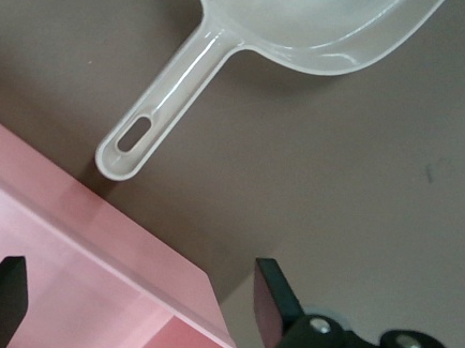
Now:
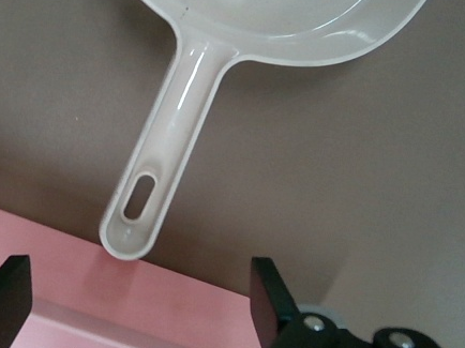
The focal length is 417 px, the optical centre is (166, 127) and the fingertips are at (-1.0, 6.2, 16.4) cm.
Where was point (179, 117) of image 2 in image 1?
[184, 80]
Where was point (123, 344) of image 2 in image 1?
[86, 250]
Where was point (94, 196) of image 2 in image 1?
[84, 134]
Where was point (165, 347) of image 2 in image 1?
[119, 265]
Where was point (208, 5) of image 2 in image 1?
[228, 2]
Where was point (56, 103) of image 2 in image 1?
[76, 44]
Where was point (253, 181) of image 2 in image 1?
[220, 160]
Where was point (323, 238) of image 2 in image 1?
[262, 224]
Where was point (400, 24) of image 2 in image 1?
[373, 59]
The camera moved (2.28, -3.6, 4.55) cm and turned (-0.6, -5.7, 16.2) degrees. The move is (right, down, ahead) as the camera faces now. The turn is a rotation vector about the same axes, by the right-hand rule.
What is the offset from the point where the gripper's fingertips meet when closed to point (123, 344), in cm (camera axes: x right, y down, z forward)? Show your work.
Same point in image 1: (86, 250)
Lens distortion: small
Corrected for the turn = (86, 250) rotated by (0.6, 5.7, -16.2) degrees = (164, 256)
Disparity in y = 256 − 344 = -88 px
Pixels from centre = 256 − 127 = 129 px
Depth = (focal length × move down − pixels from centre × move ahead) / disparity = (417 × (-3.6) − 129 × 4.55) / (-88) = (-1501.2 − 586.95) / (-88) = -2088.15 / (-88) = 23.7 cm
Right of the camera = (x − centre x) × depth / focal length = (123 − 166) × 23.7 / 417 = -2.4 cm
Down from the camera = (y − centre y) × depth / focal length = (344 − 127) × 23.7 / 417 = 12.3 cm
Offset = (right, down, depth) − fingertips = (-2.4, 12.3, 23.7) − (-1.0, 6.2, 16.4) = (-1.4, 6.1, 7.3) cm
Between the fingers? no
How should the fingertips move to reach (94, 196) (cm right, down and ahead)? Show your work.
Same point in image 1: (84, 134)
Lens distortion: small
Corrected for the turn = (84, 134) rotated by (0.6, 5.7, -16.2) degrees = (130, 146)
Disparity in y = 146 − 196 = -50 px
Pixels from centre = 146 − 127 = 19 px
Depth = (focal length × move down − pixels from centre × move ahead) / disparity = (417 × (-3.6) − 19 × 4.55) / (-50) = (-1501.2 − 86.45) / (-50) = -1587.65 / (-50) = 31.8 cm
Right of the camera = (x − centre x) × depth / focal length = (94 − 166) × 31.8 / 417 = -5.5 cm
Down from the camera = (y − centre y) × depth / focal length = (196 − 127) × 31.8 / 417 = 5.3 cm
Offset = (right, down, depth) − fingertips = (-5.5, 5.3, 31.8) − (-1.0, 6.2, 16.4) = (-4.5, -0.9, 15.4) cm
Between the fingers? no
